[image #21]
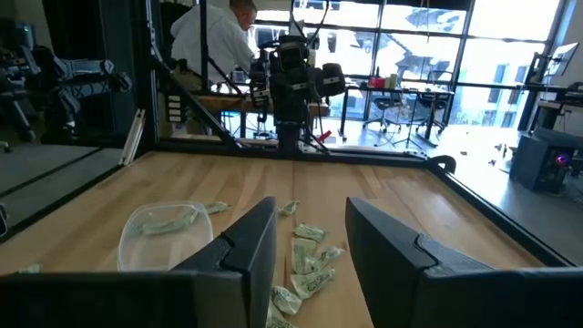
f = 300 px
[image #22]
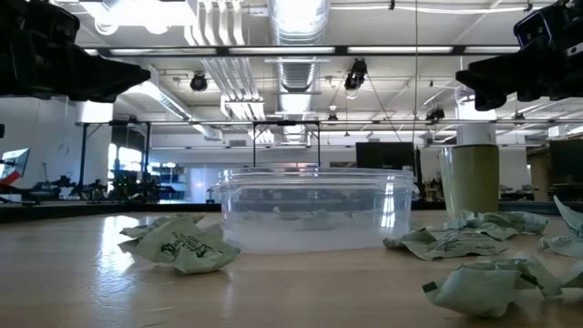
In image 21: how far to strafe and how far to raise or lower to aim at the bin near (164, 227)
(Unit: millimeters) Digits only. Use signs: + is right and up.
[-190, -179]
